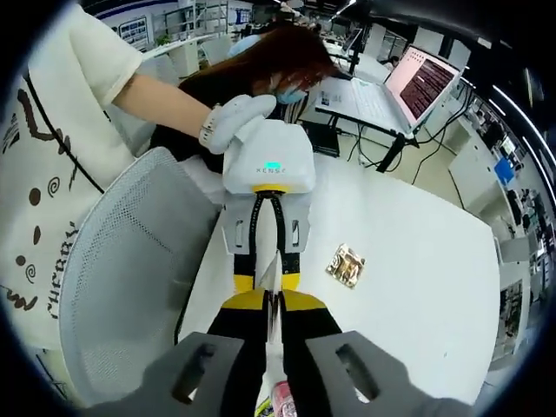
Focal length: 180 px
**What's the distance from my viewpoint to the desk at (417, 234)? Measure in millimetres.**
Roughly 348 mm.

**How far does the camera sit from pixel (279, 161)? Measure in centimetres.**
Pixel (279, 161) sits about 11.4 cm away.

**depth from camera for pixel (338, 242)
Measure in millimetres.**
The depth is 324 mm.

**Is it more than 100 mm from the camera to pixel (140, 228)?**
yes

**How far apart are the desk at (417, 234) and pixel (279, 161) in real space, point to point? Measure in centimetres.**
About 42.8 cm apart.

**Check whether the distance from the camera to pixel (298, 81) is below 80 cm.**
yes

